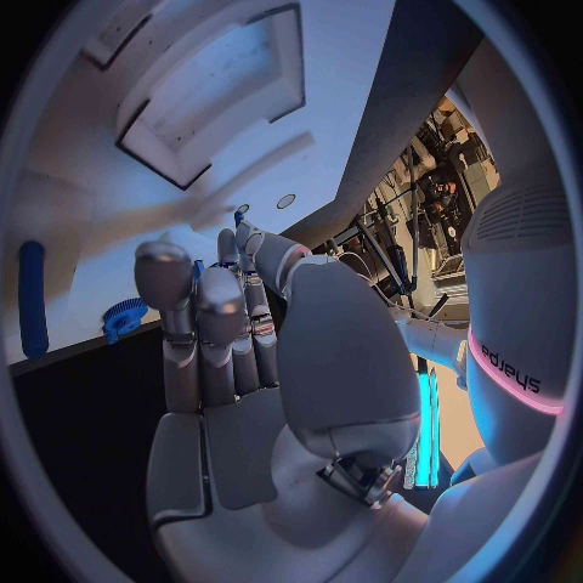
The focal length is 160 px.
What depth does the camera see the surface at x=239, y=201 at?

12.5 centimeters

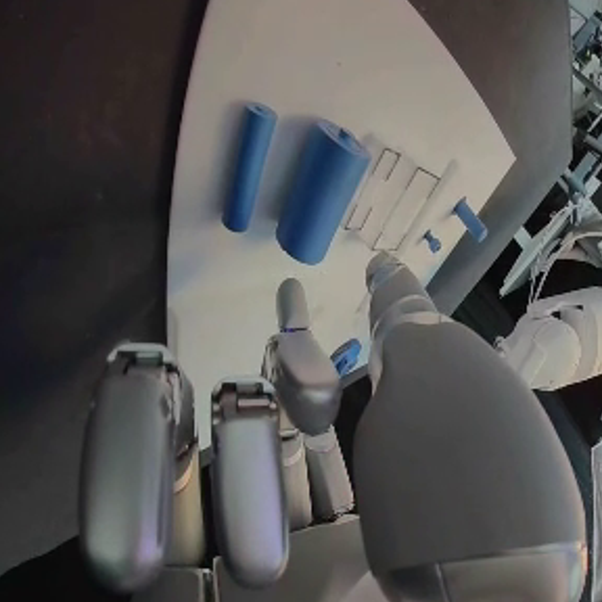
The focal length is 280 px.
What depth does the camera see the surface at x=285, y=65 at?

11.4 centimeters

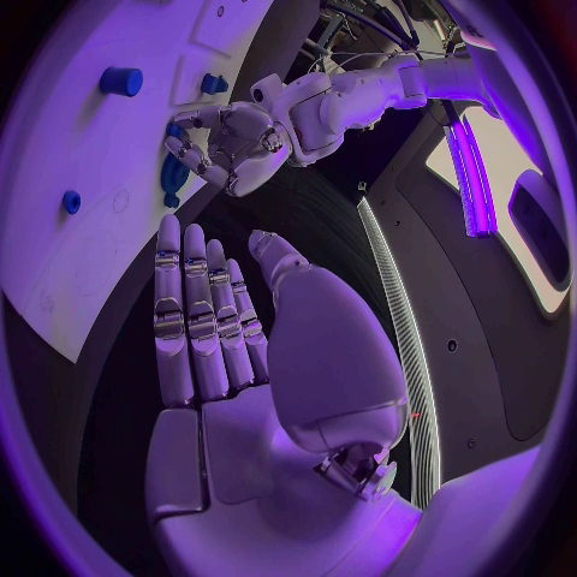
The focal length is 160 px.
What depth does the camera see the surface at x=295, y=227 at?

130.9 centimeters

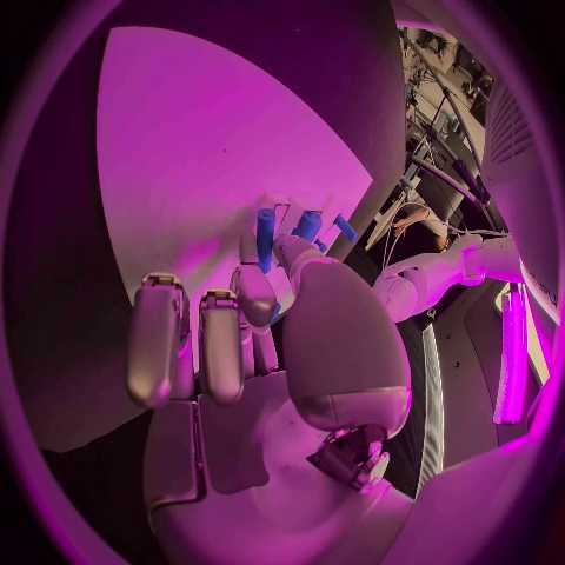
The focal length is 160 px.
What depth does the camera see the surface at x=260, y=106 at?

7.1 centimeters

